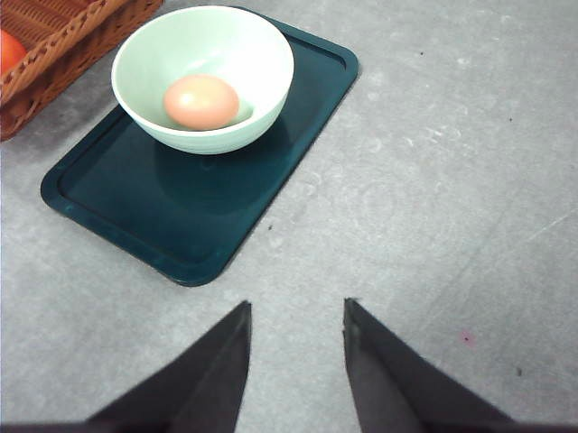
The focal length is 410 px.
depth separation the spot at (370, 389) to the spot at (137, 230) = 8.4 in
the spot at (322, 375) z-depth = 10.5 in
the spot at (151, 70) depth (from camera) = 13.0 in
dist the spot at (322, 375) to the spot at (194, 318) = 3.7 in
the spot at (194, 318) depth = 11.0 in
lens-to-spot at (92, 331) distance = 10.8 in
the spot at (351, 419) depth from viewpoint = 10.0 in
